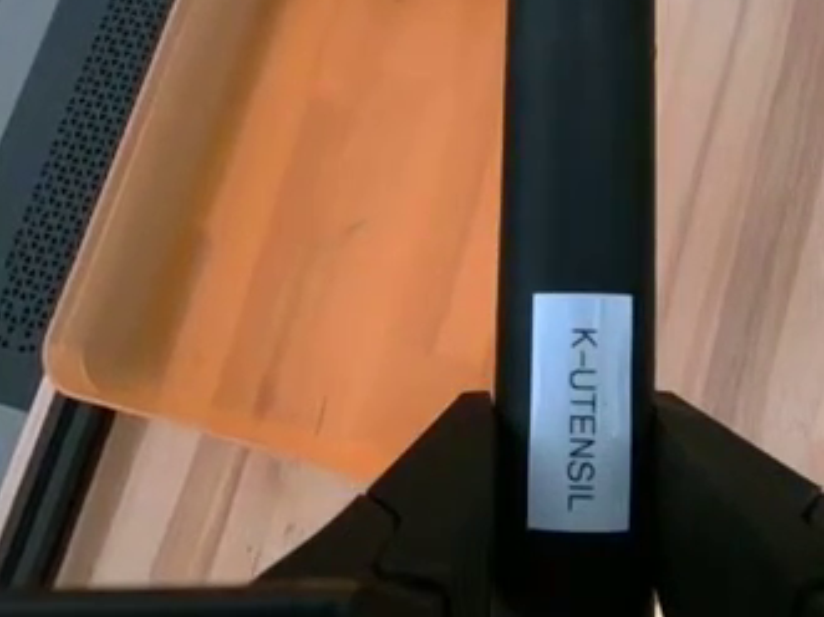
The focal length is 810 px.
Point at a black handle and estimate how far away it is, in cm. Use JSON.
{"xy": [571, 379], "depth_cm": 9.4}
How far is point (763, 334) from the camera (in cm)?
33.9
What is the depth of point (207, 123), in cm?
36.7
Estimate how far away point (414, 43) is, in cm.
38.8
